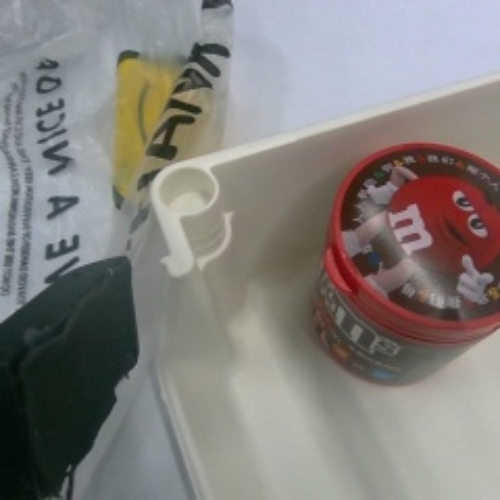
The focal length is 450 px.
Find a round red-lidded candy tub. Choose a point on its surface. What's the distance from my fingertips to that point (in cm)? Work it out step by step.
Where the fingertips would meet: at (335, 275), depth ≈ 11.2 cm
Round red-lidded candy tub: at (426, 259), depth ≈ 12.6 cm
Forward = object depth - fingertip depth = 12.6 - 11.2 = 1.4 cm
Right of the fingertips ≈ 2.7 cm
Down from the fingertips ≈ -0.4 cm
Straight-line distance = √(forward² + right² + down²) = √(1.4² + 2.7² + (-0.4)²) = 3.1 cm
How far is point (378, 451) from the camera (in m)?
0.172
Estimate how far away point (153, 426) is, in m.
0.171
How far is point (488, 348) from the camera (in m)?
0.194
